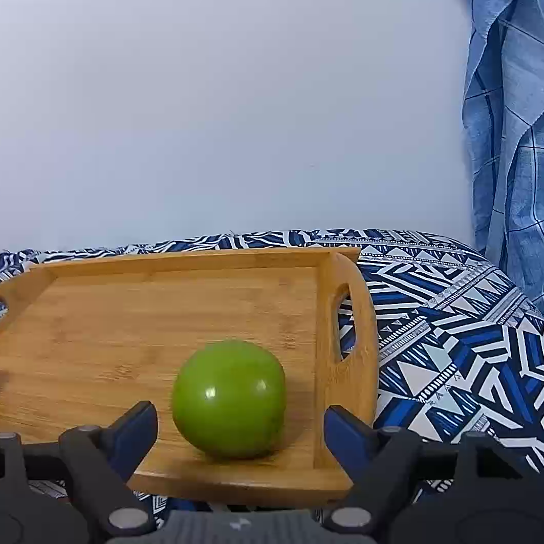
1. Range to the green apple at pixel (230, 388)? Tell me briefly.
Somewhere near 16.5 cm.
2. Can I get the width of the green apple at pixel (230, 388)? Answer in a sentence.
My estimate is 5.4 cm.
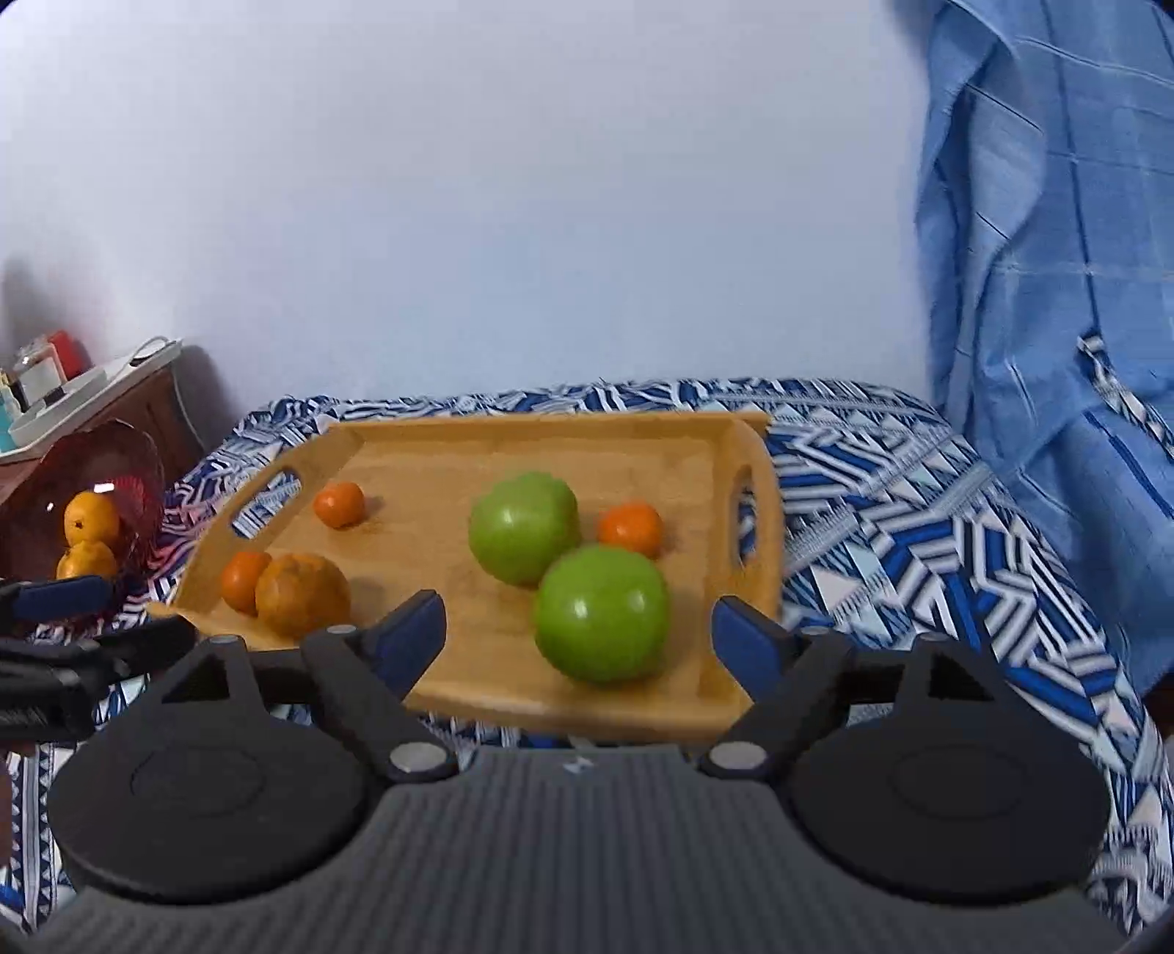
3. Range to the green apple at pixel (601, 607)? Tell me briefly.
Somewhere near 19.9 cm.
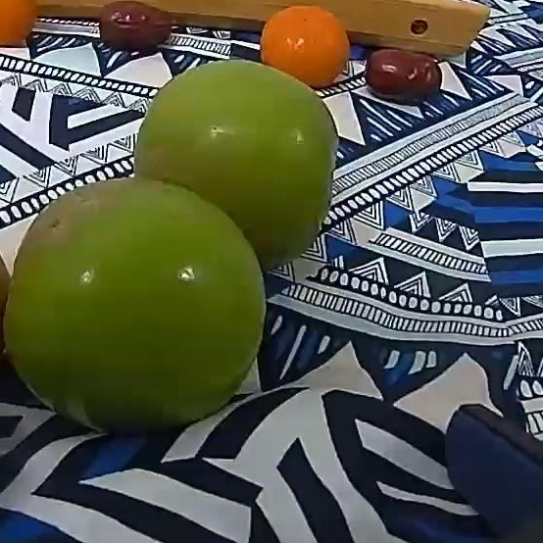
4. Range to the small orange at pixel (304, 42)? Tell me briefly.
Somewhere near 27.3 cm.
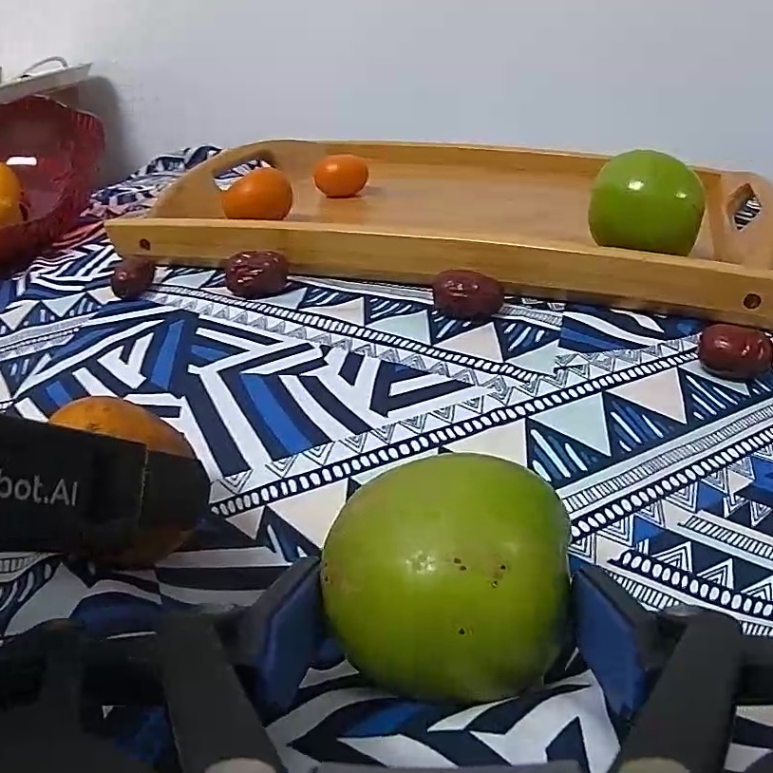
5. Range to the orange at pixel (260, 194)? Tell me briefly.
Somewhere near 37.0 cm.
